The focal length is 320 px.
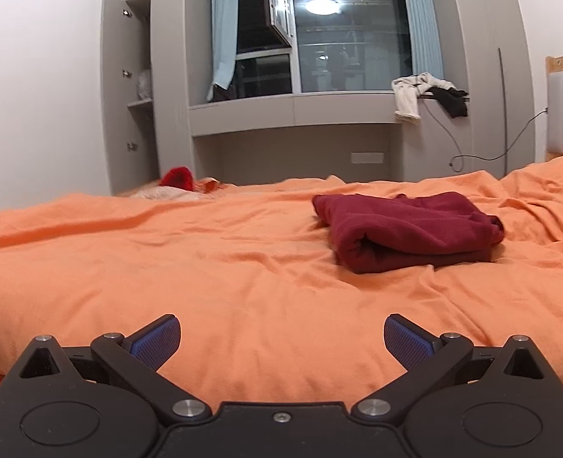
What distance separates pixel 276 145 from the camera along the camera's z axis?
7.844 feet

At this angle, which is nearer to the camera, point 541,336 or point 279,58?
point 541,336

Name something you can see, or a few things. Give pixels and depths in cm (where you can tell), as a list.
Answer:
- dark red garment (410, 230): 31.1 cm
- orange bedcover (152, 254)

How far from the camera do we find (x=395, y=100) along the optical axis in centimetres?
170.2

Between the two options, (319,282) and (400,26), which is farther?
(400,26)

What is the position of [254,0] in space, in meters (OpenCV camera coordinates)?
(-0.234, -1.967, 2.193)

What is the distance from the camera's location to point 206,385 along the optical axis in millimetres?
171

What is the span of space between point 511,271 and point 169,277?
0.345 meters

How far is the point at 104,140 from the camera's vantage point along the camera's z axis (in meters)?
1.819

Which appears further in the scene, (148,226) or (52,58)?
(52,58)

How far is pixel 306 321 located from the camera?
0.758ft

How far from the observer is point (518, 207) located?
46.2 centimetres

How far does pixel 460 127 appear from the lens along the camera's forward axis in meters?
1.656

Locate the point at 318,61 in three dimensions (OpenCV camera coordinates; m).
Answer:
(0.308, -1.443, 2.436)

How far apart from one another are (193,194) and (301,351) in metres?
0.986

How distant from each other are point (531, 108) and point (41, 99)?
2992 mm

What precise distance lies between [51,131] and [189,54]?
1.034 meters

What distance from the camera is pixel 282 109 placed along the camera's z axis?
6.028ft
